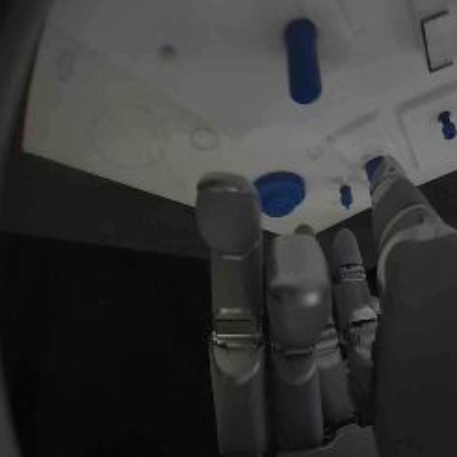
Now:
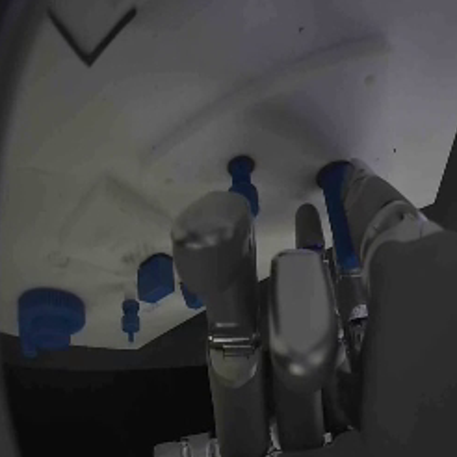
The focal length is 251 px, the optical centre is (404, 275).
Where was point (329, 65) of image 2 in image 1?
out of view
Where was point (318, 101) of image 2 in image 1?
out of view
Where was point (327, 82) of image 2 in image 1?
out of view
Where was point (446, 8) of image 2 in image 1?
out of view
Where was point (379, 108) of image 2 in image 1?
out of view
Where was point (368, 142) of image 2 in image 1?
out of view
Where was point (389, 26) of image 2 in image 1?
out of view
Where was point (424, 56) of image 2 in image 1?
out of view
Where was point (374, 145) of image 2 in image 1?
out of view
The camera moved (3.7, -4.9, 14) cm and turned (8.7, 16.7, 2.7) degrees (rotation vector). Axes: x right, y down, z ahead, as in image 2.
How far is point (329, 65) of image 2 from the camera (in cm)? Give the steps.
Match in image 1: out of view, so can't triangulate
Estimated depth: about 7.6 cm
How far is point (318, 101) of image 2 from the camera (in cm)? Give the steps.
Match in image 1: out of view, so can't triangulate
Estimated depth: about 8.6 cm
